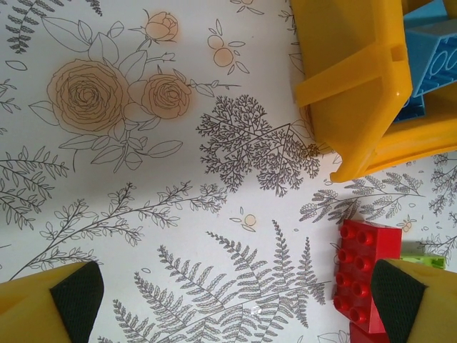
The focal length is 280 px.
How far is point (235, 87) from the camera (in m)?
0.173
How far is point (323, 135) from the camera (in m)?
0.174
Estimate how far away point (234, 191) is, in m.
0.173
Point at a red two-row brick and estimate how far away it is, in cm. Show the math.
Location: (360, 274)
Edge pixels: (356, 324), (373, 225)
Size in pixels = sqrt((373 - 356)^2 + (324 - 225)^2) = 100 px
Physical size ≈ 6.1 cm
Depth = focal length * physical size / size in pixels = 280 * 6.1 / 100 = 17.1 cm
